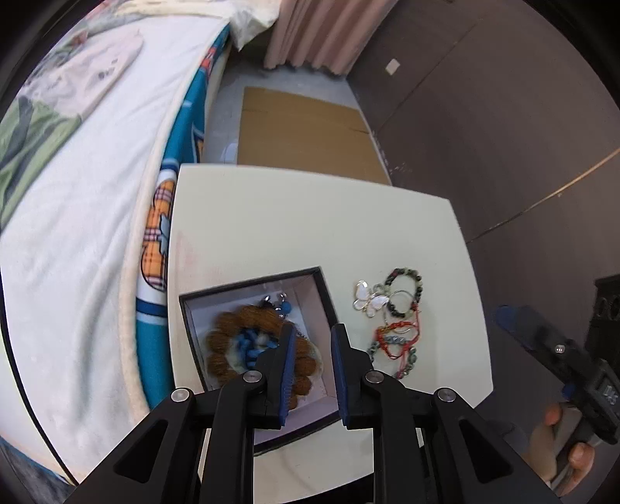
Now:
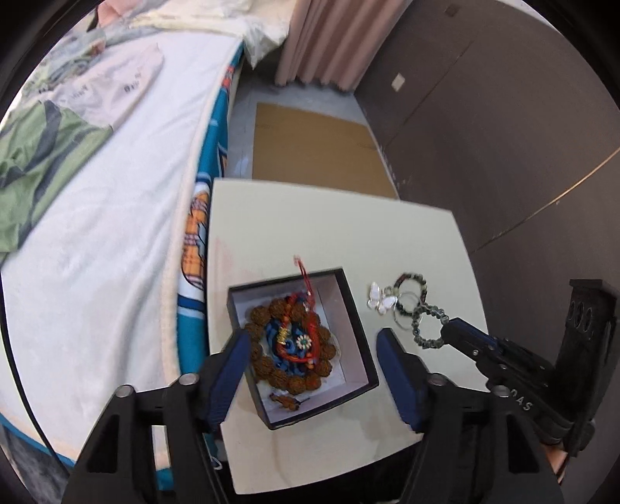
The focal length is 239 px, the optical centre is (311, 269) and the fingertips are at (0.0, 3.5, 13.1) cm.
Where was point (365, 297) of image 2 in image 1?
[351, 298]
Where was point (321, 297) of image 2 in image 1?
[299, 301]
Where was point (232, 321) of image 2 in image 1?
[187, 330]
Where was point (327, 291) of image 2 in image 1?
[303, 294]
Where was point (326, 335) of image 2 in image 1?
[304, 347]
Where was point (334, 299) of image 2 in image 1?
[312, 303]
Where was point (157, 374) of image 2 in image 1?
[119, 388]
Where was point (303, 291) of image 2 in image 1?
[278, 294]
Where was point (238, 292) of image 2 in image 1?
[196, 298]
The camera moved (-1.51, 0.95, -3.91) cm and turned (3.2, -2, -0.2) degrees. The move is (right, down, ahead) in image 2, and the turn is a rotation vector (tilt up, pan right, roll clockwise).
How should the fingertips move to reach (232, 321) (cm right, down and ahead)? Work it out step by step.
Match in image 1: (187, 330)
Lens distortion: too large to triangulate
Estimated depth ~ 19.1 cm
Right of the camera ~ -6.7 cm
Down from the camera ~ 4.4 cm
From the fingertips = (right, down, depth) - fingertips = (-6.7, 4.4, 19.1) - (0.0, 3.5, 13.1) = (-6.7, 0.9, 6.0) cm
Between the fingers? no
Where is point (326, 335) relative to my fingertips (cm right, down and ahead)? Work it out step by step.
Match in image 1: (304, 347)
Lens distortion: small
Corrected for the turn = (304, 347) rotated by (-3.2, 2, 0.2) degrees = (312, 362)
Disparity in y = 362 - 335 = 27 px
Pixels from centre = 362 - 269 = 93 px
Depth = (focal length * move down - pixels from centre * move ahead) / disparity = (239 * 0.95 - 93 * (-3.91)) / 27 = (227.05 - (-363.63)) / 27 = 590.68 / 27 = 21.9 cm
Right of the camera ~ 1.4 cm
Down from the camera ~ 6.2 cm
From the fingertips = (right, down, depth) - fingertips = (1.4, 6.2, 21.9) - (0.0, 3.5, 13.1) = (1.4, 2.7, 8.8) cm
Between the fingers? no
